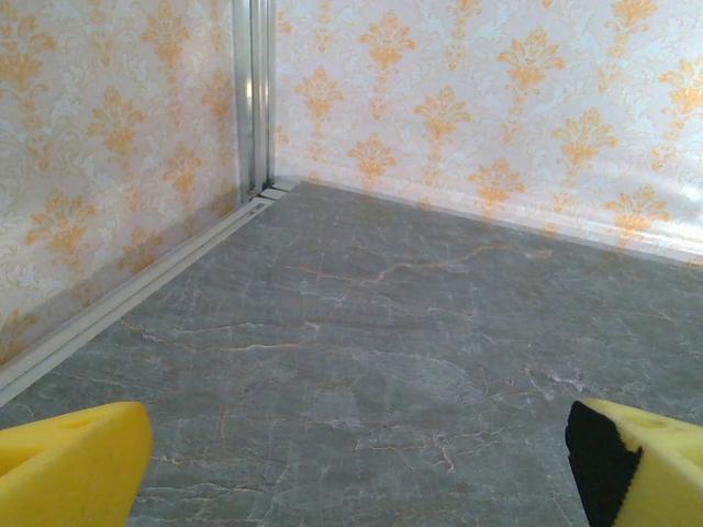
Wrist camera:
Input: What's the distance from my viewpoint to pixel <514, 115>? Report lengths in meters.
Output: It's about 0.435 meters away.
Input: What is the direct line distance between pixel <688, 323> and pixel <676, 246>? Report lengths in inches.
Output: Best guess: 5.1 inches.
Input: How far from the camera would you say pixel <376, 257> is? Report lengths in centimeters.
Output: 39.1 centimeters.
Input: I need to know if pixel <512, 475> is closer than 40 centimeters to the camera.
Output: Yes
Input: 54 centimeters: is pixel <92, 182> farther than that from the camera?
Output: No
